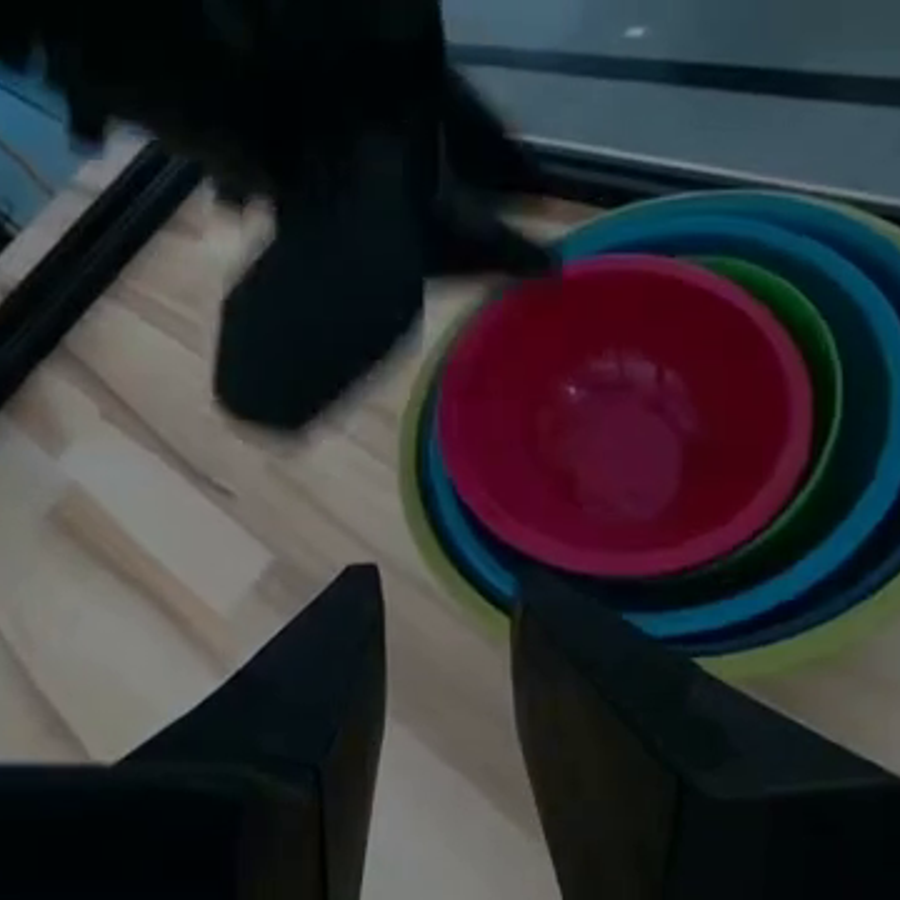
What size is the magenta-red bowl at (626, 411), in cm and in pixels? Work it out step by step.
Actual size ≈ 12.8 cm
Edges: (433, 417), (813, 417)
Apparent size = 813 − 433 = 380 px
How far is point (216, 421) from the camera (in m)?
0.493
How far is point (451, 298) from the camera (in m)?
0.457
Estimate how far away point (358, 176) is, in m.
0.173
